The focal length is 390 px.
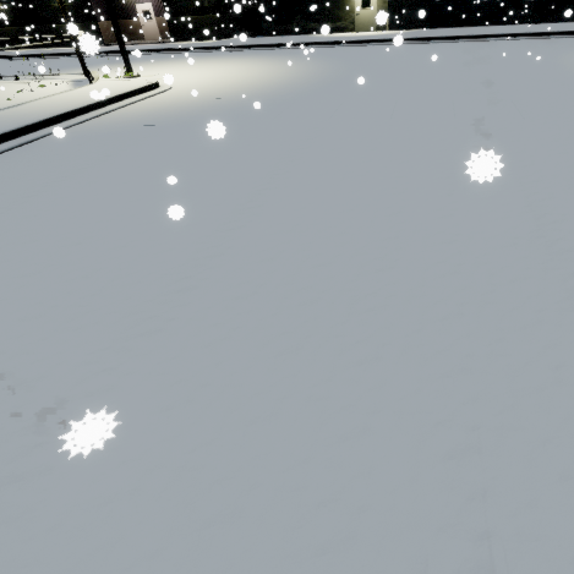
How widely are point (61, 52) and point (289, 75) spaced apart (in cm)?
2142

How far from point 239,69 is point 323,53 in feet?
17.5

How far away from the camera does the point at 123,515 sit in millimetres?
2329

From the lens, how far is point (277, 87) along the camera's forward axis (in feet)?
42.2

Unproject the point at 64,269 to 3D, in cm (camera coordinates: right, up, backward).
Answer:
(-245, 20, -464)

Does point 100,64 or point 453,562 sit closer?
point 453,562

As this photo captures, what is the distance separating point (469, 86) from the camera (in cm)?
1076

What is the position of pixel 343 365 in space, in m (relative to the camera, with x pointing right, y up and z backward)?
(0.44, -0.60, -3.00)

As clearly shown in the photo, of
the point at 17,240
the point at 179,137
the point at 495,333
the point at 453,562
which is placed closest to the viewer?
the point at 453,562

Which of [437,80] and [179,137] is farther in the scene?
[437,80]

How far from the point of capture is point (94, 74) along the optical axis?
53.0 feet

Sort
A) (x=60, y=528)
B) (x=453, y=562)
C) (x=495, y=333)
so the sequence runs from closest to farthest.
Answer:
1. (x=453, y=562)
2. (x=60, y=528)
3. (x=495, y=333)

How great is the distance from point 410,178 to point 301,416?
4410 millimetres

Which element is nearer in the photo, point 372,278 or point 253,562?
point 253,562

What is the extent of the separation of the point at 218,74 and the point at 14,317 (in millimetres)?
15262

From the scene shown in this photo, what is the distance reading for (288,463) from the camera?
95.7 inches

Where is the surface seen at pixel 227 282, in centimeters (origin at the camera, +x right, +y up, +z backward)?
(-59, 5, -407)

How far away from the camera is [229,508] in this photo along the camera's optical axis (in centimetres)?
227

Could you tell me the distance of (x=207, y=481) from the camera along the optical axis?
2411mm

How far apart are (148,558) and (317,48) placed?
975 inches

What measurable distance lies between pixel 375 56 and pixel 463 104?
10.1m

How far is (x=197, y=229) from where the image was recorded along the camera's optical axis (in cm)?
511

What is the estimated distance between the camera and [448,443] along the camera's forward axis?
7.77 feet
